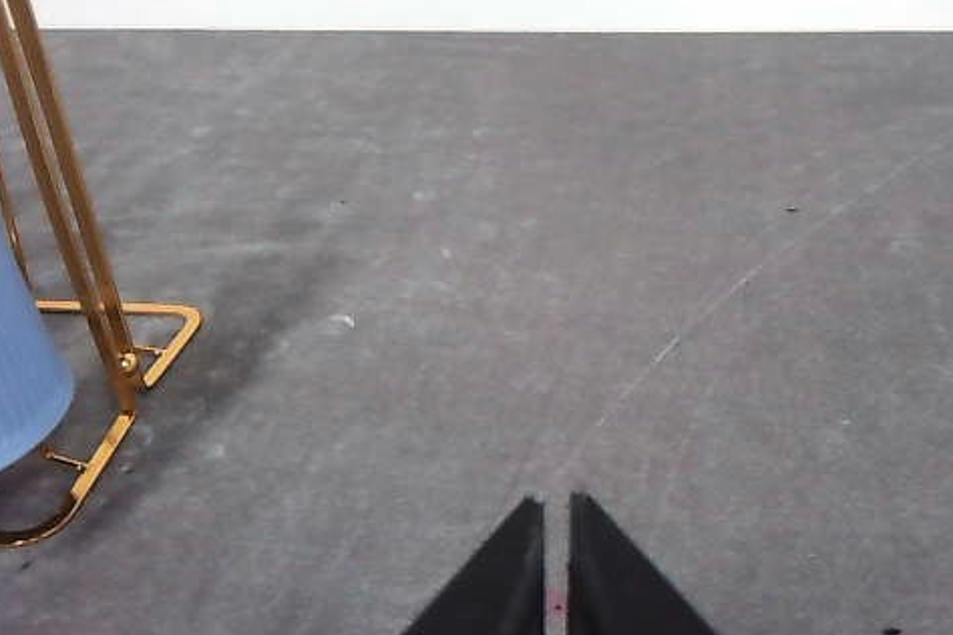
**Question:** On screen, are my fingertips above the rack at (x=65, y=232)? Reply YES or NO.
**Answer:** NO.

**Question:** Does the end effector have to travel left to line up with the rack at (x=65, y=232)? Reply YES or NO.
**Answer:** YES.

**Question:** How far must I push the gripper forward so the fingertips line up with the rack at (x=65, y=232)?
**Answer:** 0.169 metres.

